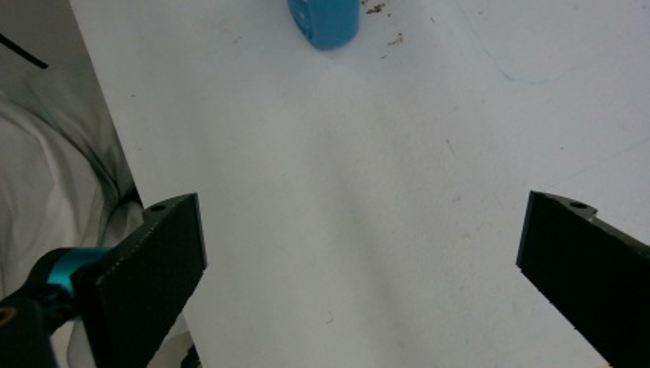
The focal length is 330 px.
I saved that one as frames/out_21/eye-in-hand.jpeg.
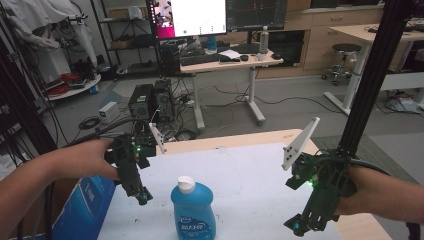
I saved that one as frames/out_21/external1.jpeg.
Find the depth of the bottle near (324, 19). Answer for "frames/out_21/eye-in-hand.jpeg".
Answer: ~23.7 cm.
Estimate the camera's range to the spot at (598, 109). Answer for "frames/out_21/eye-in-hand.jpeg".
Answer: ~25.4 cm.
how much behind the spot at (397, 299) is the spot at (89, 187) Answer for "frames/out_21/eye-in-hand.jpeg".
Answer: ~14.1 cm.
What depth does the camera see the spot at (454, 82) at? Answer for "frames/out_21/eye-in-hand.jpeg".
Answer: ~26.4 cm.
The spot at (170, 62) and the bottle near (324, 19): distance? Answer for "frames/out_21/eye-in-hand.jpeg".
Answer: ~13.8 cm.
